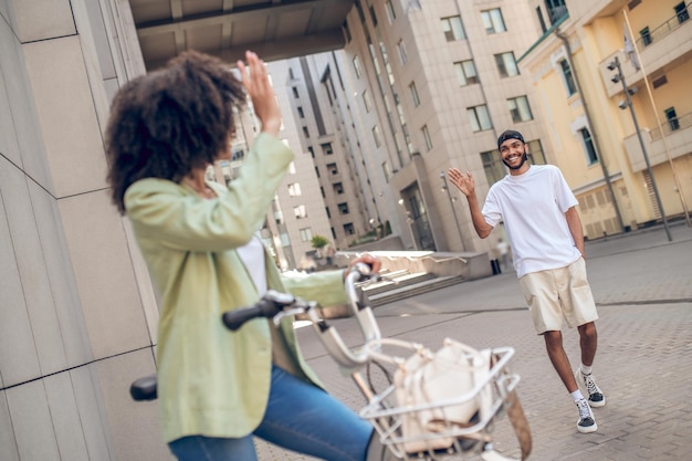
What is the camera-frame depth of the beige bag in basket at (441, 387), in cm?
164.9
